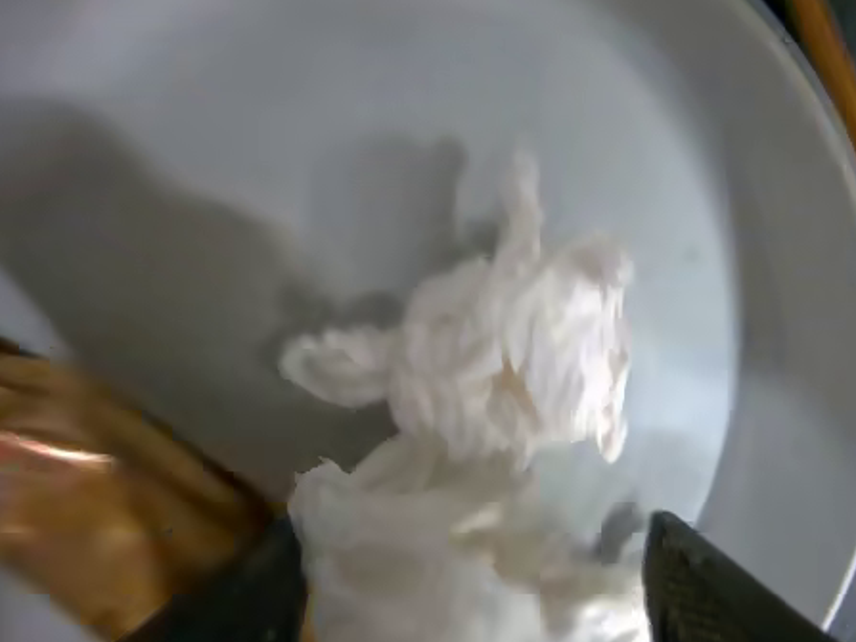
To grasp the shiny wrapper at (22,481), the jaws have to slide left.
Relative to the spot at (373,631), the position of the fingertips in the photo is higher.
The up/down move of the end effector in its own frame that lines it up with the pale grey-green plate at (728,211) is 38 millimetres up.
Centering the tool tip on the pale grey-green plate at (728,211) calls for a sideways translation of 52 millimetres to the right.
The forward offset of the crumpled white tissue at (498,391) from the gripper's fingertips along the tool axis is 27 millimetres.
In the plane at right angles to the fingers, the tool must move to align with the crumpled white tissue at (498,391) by 4 millimetres to the right and 11 millimetres up.
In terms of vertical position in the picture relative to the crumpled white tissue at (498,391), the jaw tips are further down.
